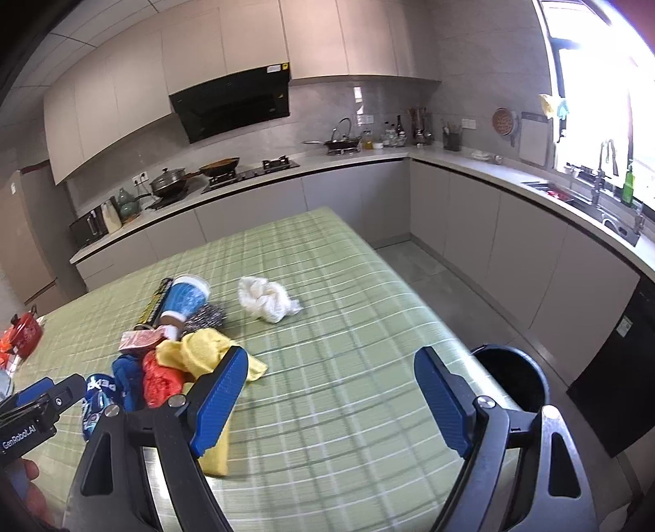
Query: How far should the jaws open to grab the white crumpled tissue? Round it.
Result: It measures about 6 centimetres.
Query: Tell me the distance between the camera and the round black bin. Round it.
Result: Looks like 44 centimetres.
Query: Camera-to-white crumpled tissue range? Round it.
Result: 33 centimetres, roughly.
